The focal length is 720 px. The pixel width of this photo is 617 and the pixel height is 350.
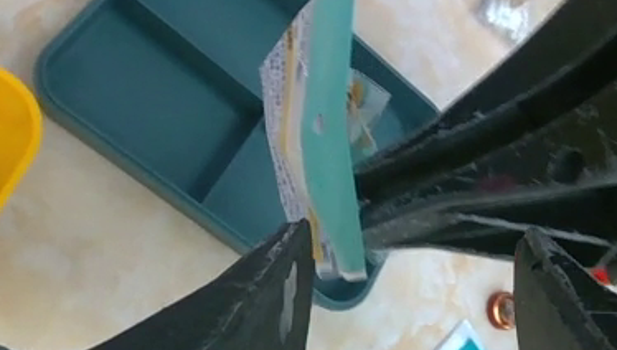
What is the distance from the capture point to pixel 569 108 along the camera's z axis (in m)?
0.167

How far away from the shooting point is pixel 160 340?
90 mm

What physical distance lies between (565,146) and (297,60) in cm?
7.3

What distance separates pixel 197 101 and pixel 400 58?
155mm

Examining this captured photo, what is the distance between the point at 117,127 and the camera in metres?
0.402

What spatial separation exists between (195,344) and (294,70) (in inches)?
4.54

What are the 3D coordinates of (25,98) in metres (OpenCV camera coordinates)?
(-0.098, -0.027, 0.263)

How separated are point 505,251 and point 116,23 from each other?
28.7 cm

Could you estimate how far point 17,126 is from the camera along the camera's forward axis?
27.6 centimetres

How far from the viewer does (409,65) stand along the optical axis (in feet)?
1.655

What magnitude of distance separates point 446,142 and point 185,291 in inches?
9.81

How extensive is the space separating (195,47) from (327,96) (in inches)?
9.63

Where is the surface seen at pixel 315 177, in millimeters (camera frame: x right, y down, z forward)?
(2, 0, 179)

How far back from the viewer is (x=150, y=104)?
41.3cm

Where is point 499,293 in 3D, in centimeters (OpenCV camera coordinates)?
(13.4, 8.3, 49.1)

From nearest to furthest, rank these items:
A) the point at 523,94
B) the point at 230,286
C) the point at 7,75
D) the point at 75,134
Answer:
the point at 230,286
the point at 523,94
the point at 7,75
the point at 75,134

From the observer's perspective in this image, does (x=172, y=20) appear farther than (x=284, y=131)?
Yes

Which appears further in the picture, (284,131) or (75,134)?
(75,134)

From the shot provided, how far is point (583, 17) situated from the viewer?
0.512ft

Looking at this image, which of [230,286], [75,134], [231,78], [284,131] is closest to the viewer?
[230,286]

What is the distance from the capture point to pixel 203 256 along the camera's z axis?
0.410m

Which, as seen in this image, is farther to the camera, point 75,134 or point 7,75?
point 75,134

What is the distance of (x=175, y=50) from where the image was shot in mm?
421
